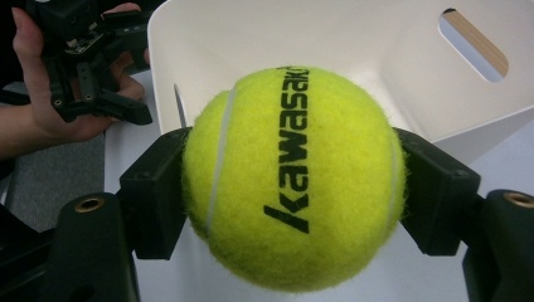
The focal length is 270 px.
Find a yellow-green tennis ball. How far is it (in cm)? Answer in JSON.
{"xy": [294, 162], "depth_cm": 6.6}
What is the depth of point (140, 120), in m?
0.228
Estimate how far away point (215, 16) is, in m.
0.243
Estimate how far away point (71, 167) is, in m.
1.096
